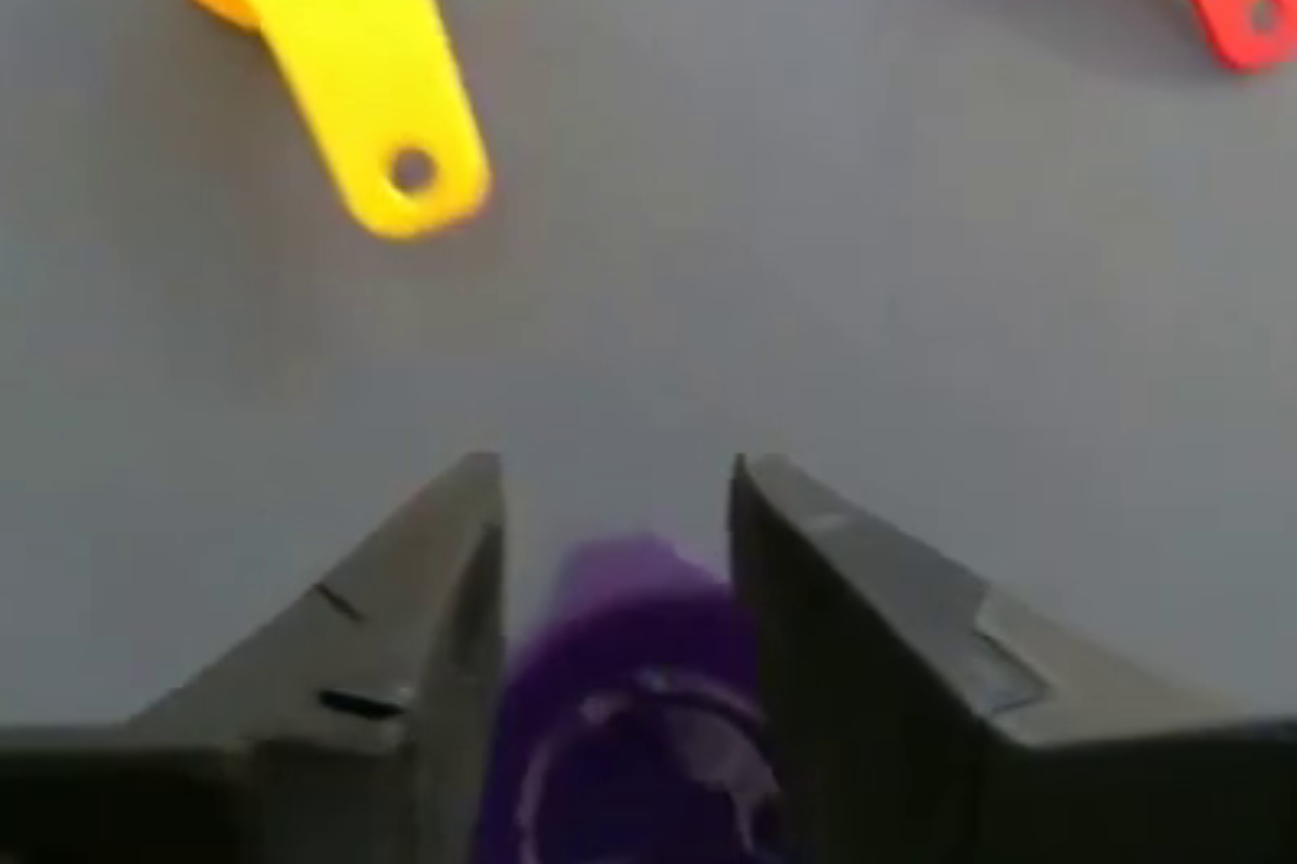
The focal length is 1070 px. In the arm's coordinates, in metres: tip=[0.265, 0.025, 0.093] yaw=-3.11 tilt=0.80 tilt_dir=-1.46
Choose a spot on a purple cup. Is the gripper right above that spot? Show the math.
Purple cup: pixel (627, 725)
Spot straight below the gripper: (643, 670)
Offset right in the image ≈ -0.003 m
Offset up in the image ≈ -0.011 m
Image right, in the arm's axes = (cos(yaw), sin(yaw)) = (cos(-3.11), sin(-3.11)) = (-1.000, -0.032)
Image up, in the arm's axes = (-sin(yaw), cos(yaw)) = (0.032, -1.000)
Move = offset right * image right + offset up * image up = -0.003 * (-1.000, -0.032) + (-0.011) * (0.032, -1.000) = (0.003, 0.011) m
Goal = tip + move = (0.265, 0.025) + (0.003, 0.011) = (0.268, 0.036) m
Length of the move = sqrt(0.003^2 + 0.011^2) = 0.011 m
Lined up (within 0.02 m)? 0.011 < 0.02, so yes
